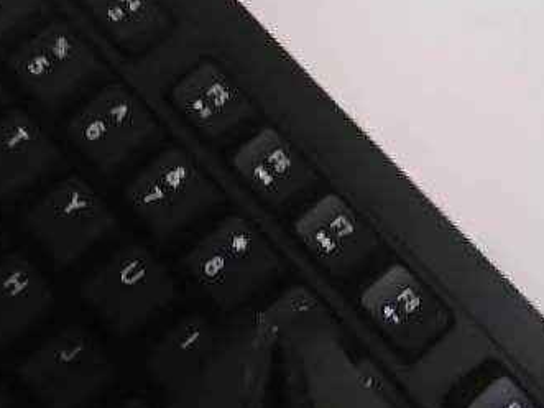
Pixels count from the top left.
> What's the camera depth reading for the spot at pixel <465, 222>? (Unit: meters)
Somewhere near 0.186 m.
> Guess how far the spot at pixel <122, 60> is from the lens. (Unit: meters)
The spot at pixel <122, 60> sits about 0.172 m away.
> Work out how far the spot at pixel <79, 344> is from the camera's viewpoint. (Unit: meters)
Its depth is about 0.161 m.
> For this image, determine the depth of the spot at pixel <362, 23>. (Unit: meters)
Roughly 0.195 m from the viewpoint.
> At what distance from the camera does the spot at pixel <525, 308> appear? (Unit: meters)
0.160 m or so.
